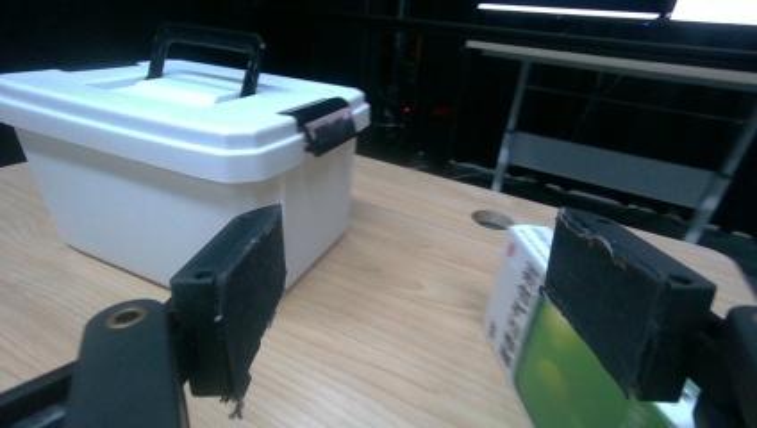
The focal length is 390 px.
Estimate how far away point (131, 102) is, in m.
0.243
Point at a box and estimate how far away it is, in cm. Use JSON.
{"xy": [161, 156], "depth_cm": 22.9}
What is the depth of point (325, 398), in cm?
23.5
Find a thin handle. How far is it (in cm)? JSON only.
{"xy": [174, 32], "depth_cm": 31.5}
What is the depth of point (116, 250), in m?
0.307
